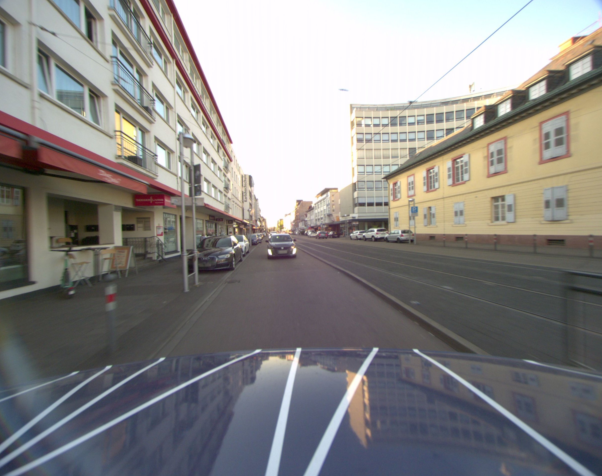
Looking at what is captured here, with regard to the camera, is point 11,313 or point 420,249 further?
point 420,249

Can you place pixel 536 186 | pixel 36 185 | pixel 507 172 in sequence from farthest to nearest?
pixel 507 172, pixel 536 186, pixel 36 185

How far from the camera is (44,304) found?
5572 mm

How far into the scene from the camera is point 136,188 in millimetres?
5586

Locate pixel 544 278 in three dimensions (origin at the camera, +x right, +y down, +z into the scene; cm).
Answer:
(701, 115, 662)

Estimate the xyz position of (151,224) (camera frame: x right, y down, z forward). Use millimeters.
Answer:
(-7564, -679, 11443)

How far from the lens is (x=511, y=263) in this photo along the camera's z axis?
9.77 meters

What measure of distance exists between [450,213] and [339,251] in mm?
13112

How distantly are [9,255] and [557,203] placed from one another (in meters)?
23.9

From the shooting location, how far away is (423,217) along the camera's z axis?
85.0 ft

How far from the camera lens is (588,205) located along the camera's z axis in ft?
40.8

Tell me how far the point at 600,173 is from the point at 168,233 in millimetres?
24350

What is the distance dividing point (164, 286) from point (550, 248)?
68.5 feet

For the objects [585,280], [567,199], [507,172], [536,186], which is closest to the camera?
[585,280]

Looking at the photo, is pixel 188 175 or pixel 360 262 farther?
pixel 360 262

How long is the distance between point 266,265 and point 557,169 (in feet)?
59.3

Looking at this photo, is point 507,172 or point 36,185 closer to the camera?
point 36,185

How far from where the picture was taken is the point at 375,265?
9780mm

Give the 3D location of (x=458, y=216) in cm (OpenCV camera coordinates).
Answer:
(1447, -199, 2092)

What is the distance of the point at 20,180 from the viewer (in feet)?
17.6

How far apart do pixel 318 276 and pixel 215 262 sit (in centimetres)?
394

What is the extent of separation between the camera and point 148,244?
37.5ft

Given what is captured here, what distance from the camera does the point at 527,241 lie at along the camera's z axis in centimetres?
1545
